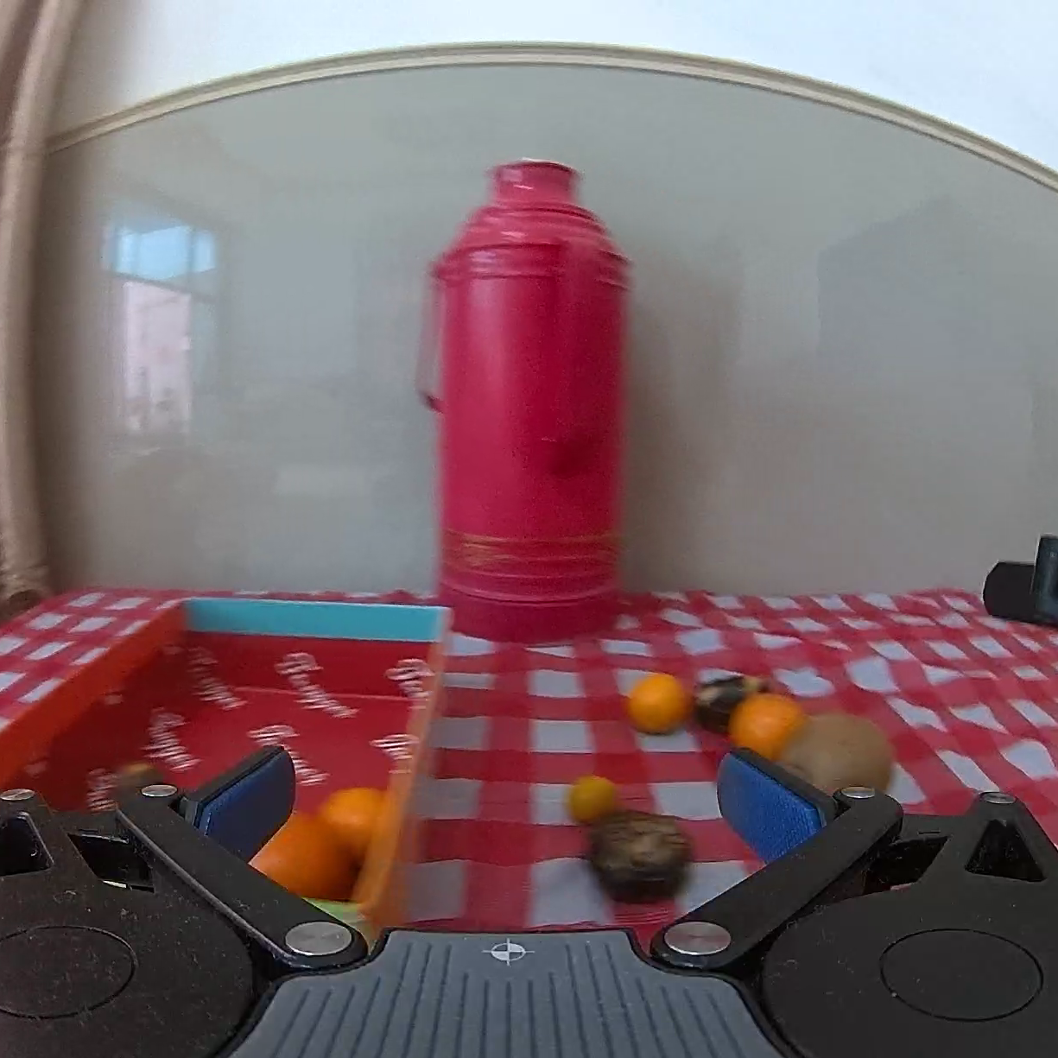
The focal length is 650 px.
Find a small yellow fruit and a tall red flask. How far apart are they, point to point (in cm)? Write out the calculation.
Small yellow fruit: pixel (593, 795), depth ≈ 26.5 cm
Tall red flask: pixel (531, 398), depth ≈ 42.3 cm
Offset in the image plane ≈ 22.0 cm
Depth offset = 42.3 − 26.5 = 15.8 cm
Distance = √(offset in the image plane² + depth offset²) = √(22.0² + 15.8²) = 27.1 cm
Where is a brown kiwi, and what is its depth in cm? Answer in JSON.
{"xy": [846, 748], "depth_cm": 25.5}
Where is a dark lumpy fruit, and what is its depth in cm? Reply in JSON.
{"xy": [639, 852], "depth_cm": 21.6}
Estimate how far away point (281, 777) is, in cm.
12.6
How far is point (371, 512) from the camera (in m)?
0.607
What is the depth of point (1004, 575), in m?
0.160
